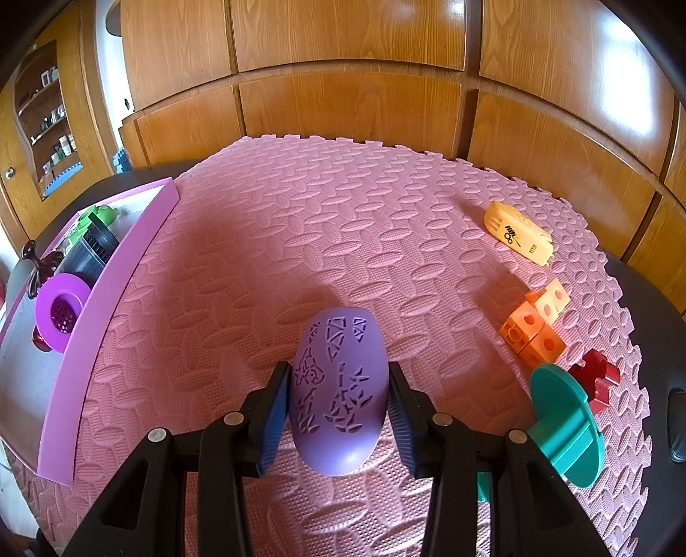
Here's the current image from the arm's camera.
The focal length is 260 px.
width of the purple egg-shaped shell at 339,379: 0.039 m.
